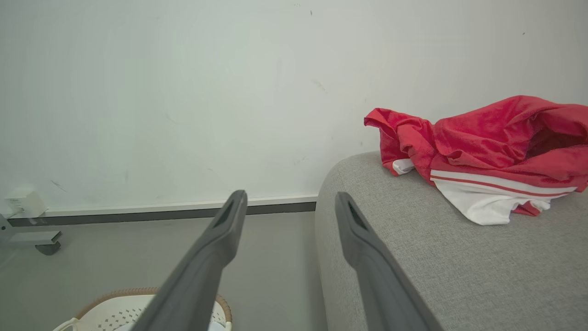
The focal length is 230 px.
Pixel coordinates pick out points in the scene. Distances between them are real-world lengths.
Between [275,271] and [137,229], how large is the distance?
21.69 inches

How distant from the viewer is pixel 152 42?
1.751ft

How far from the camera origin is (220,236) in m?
0.082

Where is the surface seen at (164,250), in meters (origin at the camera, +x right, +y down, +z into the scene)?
(-0.414, 0.216, 0.710)

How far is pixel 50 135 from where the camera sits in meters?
0.646

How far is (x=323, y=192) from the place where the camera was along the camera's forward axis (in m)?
0.454

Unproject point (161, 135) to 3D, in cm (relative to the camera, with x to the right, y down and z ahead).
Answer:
(-39.6, -14.1, 66.2)

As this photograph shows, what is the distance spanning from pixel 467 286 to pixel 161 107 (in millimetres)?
742

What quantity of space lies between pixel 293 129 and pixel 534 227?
550mm

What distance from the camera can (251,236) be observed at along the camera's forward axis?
739 millimetres

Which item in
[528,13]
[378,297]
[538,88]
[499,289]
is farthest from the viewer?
[538,88]

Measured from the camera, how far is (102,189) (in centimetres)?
75.3

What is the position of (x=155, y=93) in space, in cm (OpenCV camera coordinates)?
(-37.5, -24.2, 59.7)

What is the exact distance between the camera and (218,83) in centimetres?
58.9

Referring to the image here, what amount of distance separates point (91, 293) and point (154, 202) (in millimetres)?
314

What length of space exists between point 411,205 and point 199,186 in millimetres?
669

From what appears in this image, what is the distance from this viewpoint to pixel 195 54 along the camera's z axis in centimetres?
55.2

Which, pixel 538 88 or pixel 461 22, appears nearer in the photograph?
pixel 461 22

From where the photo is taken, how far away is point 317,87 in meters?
0.602

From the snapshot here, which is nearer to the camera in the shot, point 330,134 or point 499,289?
point 499,289

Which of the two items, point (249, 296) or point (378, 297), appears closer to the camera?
point (378, 297)

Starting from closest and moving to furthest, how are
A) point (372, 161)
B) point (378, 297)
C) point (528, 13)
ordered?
point (378, 297), point (372, 161), point (528, 13)

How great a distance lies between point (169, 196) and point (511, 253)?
864 millimetres
